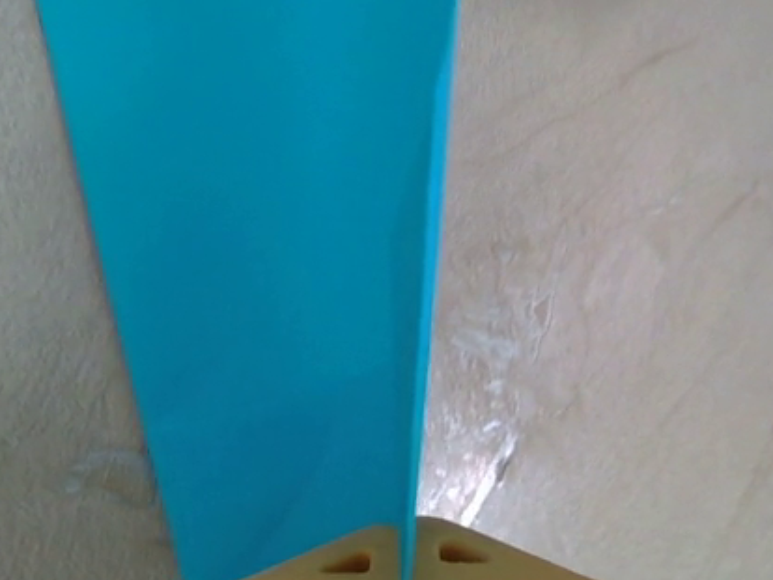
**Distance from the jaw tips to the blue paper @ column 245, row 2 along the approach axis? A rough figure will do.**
Roughly 7 cm

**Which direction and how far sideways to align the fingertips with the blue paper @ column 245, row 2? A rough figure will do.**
Left: 3 cm

